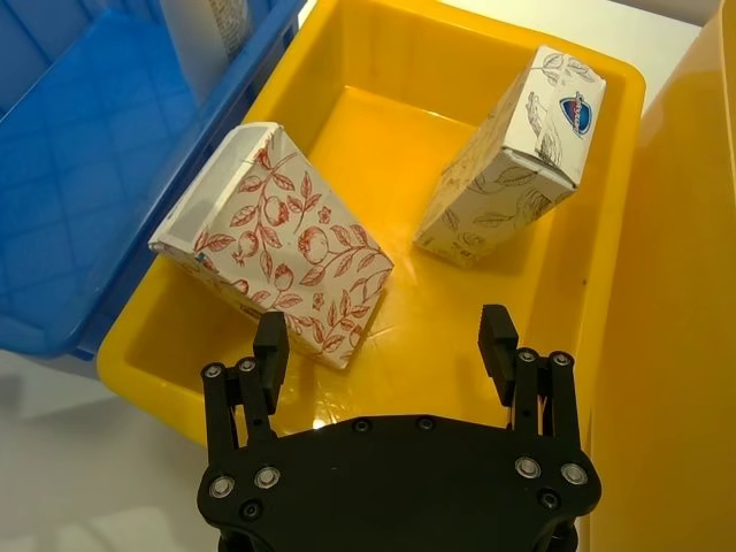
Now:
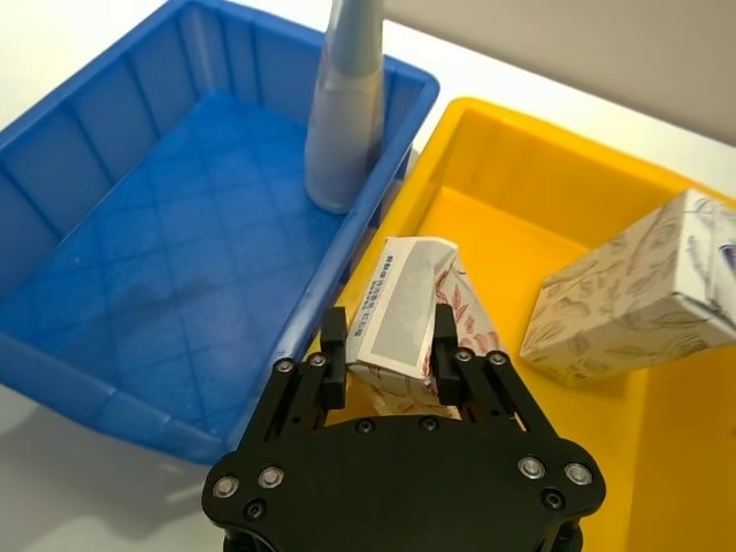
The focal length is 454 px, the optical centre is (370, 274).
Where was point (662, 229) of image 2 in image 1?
[516, 90]
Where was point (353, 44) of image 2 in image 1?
out of view
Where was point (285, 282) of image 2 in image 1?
hidden
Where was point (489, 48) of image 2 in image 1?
out of view
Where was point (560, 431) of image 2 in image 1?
[452, 310]
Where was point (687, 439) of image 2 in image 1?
[563, 303]
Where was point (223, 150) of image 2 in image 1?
[116, 71]
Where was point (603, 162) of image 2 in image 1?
[483, 34]
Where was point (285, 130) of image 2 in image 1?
hidden
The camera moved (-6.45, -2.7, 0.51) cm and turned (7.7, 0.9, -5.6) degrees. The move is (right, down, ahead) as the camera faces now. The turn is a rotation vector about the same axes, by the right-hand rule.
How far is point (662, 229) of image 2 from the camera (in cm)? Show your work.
In image 1: (516, 90)
Lens distortion: small
Without the rotation = (516, 90) rotated by (-7.7, -0.9, 5.6) degrees = (516, 172)
Disparity in x = 516 - 662 = -146 px
Pixels from centre = 516 - 370 = 146 px
Depth = (focal length × move right - pixels from centre × move ahead) / disparity = (454 × (-6.45) - 146 × 0.51) / (-146) = (-2928.3 - 74.46) / (-146) = -3002.76 / (-146) = 20.6 cm
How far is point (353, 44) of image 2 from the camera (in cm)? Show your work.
In image 1: out of view, so can't triangulate
Depth by eye ≈ 17.6 cm
